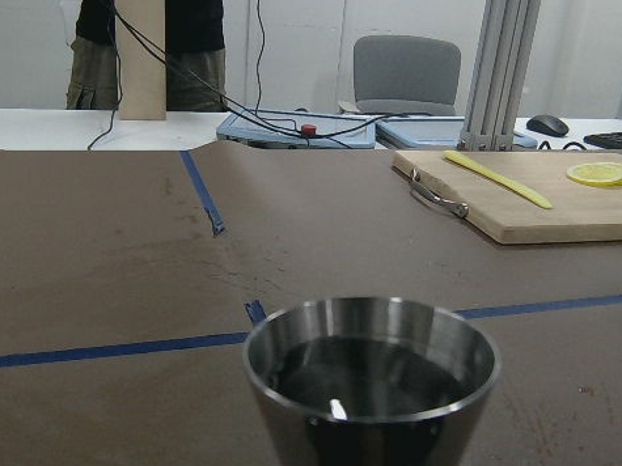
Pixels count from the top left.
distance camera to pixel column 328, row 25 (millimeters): 2635
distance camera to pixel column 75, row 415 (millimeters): 285
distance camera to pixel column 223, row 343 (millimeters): 350
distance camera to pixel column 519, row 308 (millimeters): 417
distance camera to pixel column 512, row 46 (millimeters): 751
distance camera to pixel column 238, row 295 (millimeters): 403
